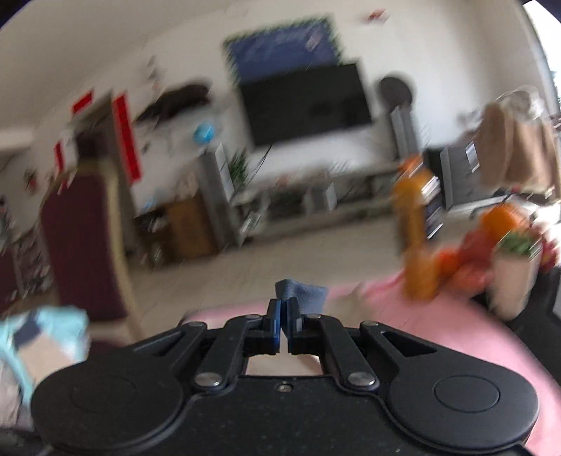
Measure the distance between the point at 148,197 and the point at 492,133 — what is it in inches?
123.68

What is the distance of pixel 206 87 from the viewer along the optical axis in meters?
2.052

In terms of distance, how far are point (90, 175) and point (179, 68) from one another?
2.412 m

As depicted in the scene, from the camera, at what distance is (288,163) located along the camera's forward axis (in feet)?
7.830

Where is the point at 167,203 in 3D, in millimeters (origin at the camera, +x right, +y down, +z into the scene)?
(-1102, -361, 2231)

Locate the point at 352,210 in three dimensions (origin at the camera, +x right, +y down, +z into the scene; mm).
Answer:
(625, -298, 2426)

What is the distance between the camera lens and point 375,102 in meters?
2.128

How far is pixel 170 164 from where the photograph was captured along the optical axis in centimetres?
247.5

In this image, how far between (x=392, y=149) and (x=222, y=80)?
179.6 cm

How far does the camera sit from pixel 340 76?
2043 mm

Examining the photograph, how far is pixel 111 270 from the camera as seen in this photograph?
0.549 m

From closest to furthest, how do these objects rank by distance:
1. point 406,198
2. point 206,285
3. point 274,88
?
point 406,198 → point 206,285 → point 274,88

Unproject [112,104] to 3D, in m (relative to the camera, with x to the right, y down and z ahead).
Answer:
(-2.088, -1.660, 2.313)

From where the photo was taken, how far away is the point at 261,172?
243.6 cm

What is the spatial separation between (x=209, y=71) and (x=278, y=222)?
171.8 centimetres

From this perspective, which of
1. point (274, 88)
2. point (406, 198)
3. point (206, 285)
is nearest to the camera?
point (406, 198)

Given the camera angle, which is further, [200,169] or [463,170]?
[200,169]

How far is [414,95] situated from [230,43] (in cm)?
191.2

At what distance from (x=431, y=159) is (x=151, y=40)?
10.721 ft

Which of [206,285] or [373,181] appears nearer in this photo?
[206,285]

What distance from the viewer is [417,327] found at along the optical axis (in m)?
0.436

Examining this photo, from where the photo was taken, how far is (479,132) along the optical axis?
1199 millimetres

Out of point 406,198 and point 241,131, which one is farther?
point 241,131
